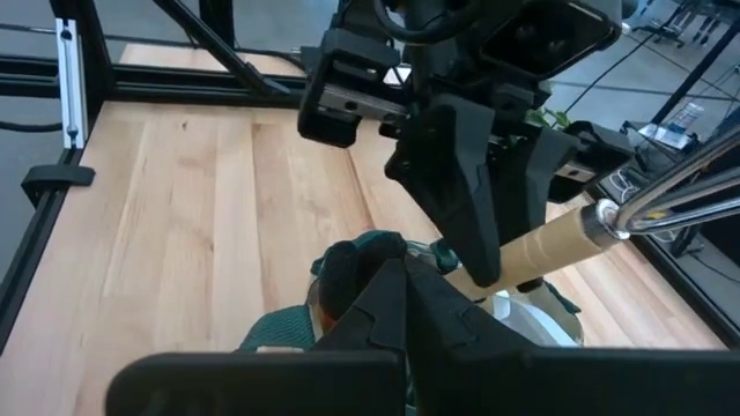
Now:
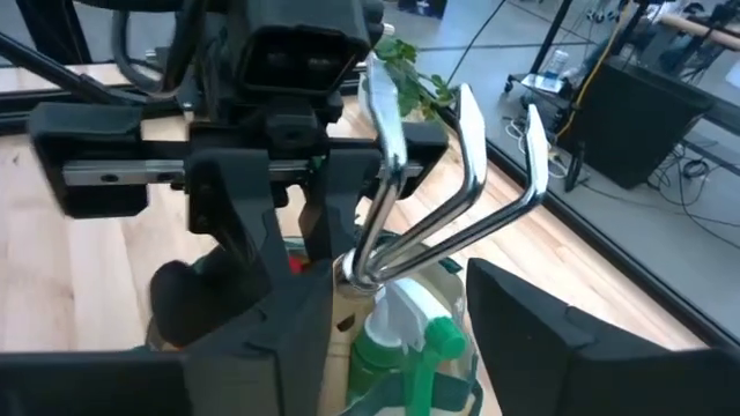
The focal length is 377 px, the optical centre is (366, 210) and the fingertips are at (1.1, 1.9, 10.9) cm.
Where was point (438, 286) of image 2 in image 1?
[555, 320]
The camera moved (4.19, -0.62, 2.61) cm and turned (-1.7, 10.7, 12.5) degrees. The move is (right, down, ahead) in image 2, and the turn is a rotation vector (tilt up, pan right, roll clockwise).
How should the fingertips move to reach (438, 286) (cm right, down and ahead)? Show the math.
In image 1: (555, 320)
Lens distortion: small
Without the rotation = (555, 320) rotated by (1.7, -10.7, -12.5) degrees = (489, 268)
Disparity in x = 489 - 438 = 51 px
Pixels from centre = 489 - 366 = 123 px
Depth = (focal length * move right - pixels from centre * move ahead) / disparity = (377 * 4.19 - 123 * 2.61) / 51 = (1579.63 - 321.03) / 51 = 1258.6 / 51 = 24.7 cm
Right of the camera = (x - centre x) * depth / focal length = (438 - 366) * 24.7 / 377 = 4.7 cm
Down from the camera = (y - centre y) * depth / focal length = (286 - 210) * 24.7 / 377 = 5.0 cm
From the fingertips = (right, down, depth) - fingertips = (4.7, 5.0, 24.7) - (1.1, 1.9, 10.9) = (3.6, 3.1, 13.8) cm
Would the fingertips close on that exact spot? no
